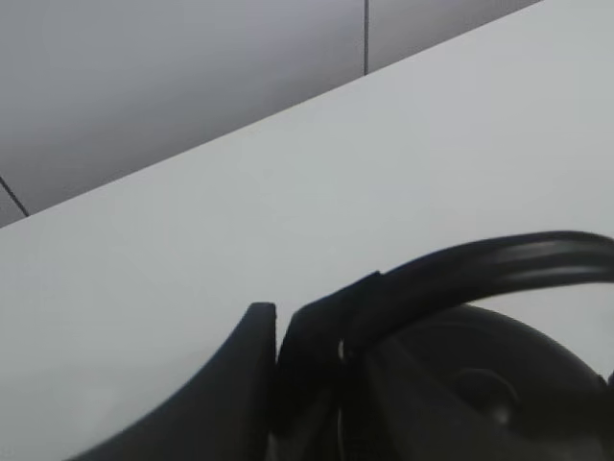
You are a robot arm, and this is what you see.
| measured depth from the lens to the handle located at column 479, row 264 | 0.086 meters. |
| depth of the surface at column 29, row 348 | 0.328 meters. |
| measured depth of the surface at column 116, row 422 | 0.285 meters. |
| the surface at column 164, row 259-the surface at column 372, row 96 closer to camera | The surface at column 164, row 259. |
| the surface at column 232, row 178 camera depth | 0.418 meters. |
